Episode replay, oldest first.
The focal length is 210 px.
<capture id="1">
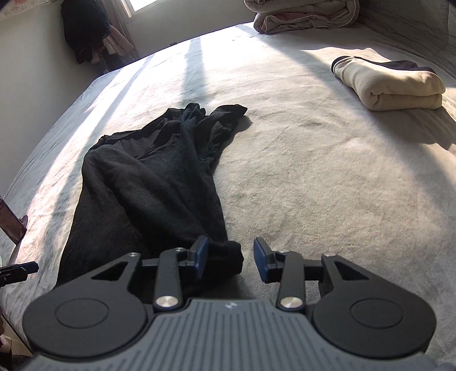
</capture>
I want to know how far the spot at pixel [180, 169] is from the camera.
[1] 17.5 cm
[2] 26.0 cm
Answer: [2]
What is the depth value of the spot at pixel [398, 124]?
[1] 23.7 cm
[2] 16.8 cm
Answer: [1]
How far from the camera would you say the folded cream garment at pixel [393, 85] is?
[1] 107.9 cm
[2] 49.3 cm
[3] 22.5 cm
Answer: [3]
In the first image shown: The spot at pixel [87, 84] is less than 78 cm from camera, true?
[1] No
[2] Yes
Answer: [1]
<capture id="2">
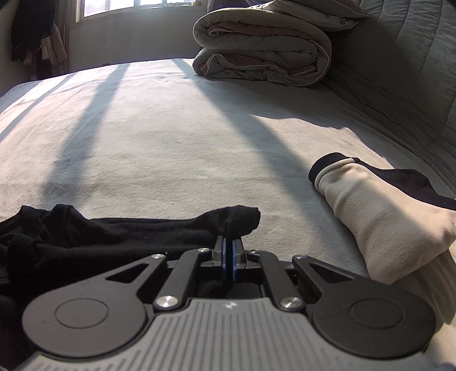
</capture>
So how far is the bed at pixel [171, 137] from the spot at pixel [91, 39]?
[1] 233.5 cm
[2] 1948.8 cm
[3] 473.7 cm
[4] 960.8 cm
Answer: [1]
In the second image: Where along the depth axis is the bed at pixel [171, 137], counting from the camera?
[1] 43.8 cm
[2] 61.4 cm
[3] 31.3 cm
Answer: [3]
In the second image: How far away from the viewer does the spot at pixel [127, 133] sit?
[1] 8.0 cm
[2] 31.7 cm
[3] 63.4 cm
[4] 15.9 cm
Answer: [2]
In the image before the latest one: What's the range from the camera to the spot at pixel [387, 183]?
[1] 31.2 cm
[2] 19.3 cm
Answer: [2]
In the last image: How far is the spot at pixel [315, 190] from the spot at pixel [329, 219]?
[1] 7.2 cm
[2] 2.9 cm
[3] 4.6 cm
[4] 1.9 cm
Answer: [3]
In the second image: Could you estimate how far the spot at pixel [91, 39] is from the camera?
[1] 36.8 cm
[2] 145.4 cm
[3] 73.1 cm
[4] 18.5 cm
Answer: [2]
